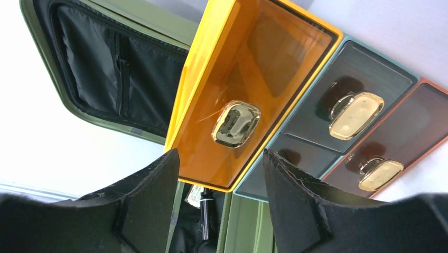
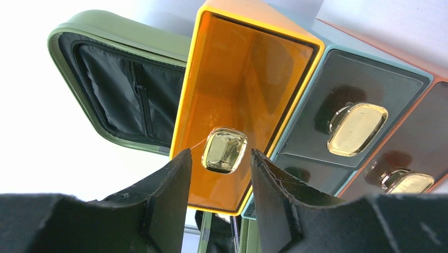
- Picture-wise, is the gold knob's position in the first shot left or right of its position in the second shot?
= left
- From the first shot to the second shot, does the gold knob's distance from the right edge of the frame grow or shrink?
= shrink
